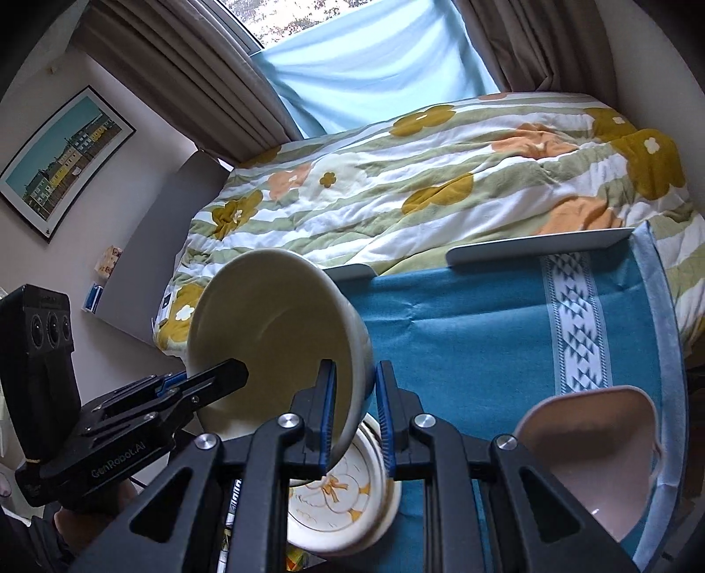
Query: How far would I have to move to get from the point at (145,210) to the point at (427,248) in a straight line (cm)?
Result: About 124.8 centimeters
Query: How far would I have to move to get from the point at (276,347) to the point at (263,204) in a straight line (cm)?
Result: About 91.5 centimeters
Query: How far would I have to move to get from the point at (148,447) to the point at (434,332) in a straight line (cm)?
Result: About 26.4 centimeters
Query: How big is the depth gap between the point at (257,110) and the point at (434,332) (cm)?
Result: About 73.7 centimeters
